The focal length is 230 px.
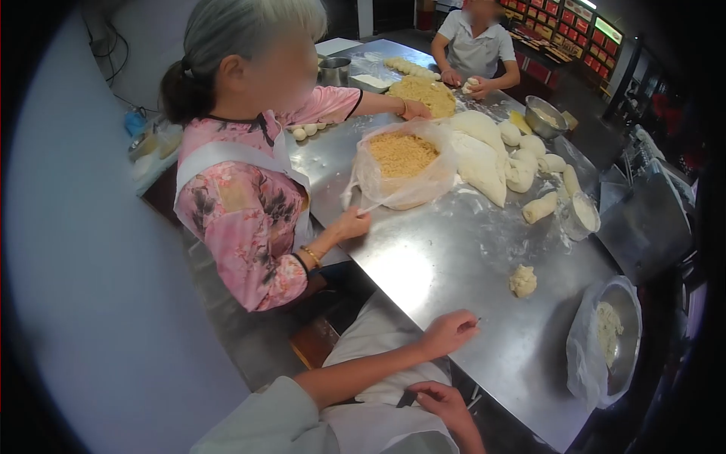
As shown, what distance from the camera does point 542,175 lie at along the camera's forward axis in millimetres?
673

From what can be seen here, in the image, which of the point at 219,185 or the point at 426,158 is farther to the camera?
the point at 426,158

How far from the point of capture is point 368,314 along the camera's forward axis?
0.623m

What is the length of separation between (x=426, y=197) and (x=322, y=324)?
473 mm

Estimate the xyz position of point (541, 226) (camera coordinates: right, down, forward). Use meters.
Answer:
(0.578, 0.017, 0.572)

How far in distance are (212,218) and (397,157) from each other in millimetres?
529

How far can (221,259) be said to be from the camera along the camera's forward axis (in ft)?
1.049

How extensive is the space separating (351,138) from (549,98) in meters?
2.788

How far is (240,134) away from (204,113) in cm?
7.2

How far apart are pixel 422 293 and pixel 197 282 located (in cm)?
165.2

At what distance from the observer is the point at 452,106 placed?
0.809m

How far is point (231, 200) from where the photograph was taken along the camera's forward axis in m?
0.287

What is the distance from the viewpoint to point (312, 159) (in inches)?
28.61

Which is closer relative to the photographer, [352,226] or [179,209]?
[179,209]

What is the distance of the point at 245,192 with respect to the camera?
11.88 inches

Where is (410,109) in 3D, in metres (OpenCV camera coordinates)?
(0.153, -0.330, 0.622)

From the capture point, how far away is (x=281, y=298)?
0.408 metres

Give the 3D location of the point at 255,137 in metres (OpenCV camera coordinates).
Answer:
(-0.178, -0.143, 0.352)

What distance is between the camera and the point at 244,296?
0.364 meters

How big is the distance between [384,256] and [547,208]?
0.556m

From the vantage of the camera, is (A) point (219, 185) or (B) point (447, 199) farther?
(B) point (447, 199)

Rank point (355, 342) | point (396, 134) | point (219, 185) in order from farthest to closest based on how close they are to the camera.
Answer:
point (396, 134) > point (355, 342) > point (219, 185)

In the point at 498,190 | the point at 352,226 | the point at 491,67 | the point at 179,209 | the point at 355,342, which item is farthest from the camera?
the point at 491,67
